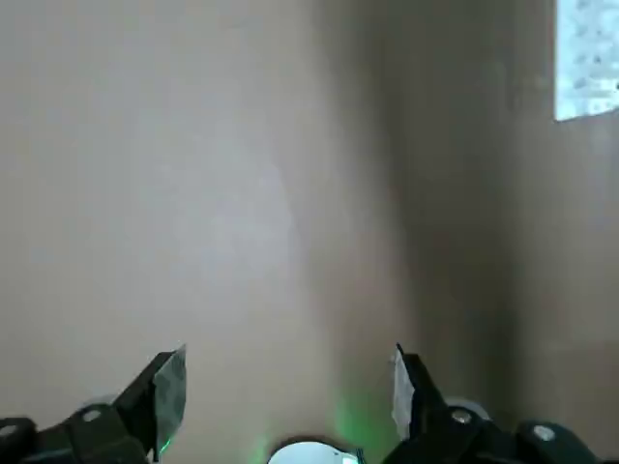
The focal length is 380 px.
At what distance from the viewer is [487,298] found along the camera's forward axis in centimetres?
55.7

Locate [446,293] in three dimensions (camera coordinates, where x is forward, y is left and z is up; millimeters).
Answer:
(552, -199, -83)

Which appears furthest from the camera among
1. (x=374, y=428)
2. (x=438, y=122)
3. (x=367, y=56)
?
(x=374, y=428)

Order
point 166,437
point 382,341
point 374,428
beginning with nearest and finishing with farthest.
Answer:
point 166,437 → point 382,341 → point 374,428

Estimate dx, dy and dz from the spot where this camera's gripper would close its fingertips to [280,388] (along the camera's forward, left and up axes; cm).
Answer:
(45.4, 4.3, -19.5)

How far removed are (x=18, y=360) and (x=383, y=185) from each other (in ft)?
1.99

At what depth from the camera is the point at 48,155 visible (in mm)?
459

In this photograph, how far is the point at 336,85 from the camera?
1.446ft

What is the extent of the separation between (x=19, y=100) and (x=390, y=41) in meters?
0.43

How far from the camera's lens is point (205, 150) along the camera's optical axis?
464mm

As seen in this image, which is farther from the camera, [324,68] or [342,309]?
[342,309]

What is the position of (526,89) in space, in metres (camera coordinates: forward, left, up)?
(0.449, -0.260, 0.179)

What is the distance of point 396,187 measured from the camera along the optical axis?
1.606 feet

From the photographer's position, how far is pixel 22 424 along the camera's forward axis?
0.09m

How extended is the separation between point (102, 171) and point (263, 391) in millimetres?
407

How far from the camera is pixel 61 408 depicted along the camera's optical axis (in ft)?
2.00

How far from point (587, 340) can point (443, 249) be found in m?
0.30

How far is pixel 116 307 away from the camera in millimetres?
543

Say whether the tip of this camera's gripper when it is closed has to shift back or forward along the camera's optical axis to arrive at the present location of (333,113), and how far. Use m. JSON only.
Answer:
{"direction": "forward", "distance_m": 0.297}

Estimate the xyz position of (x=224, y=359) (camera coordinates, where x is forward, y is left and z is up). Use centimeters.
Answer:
(58.4, 13.5, -19.0)

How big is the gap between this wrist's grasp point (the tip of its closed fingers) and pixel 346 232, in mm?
364

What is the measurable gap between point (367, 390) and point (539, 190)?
1.306 feet

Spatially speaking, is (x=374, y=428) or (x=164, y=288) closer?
(x=164, y=288)

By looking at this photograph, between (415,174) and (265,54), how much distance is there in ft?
0.77

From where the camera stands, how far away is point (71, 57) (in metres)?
0.42

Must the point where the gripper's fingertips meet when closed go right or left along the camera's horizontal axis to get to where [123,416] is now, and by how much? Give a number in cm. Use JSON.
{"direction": "left", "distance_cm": 4.5}
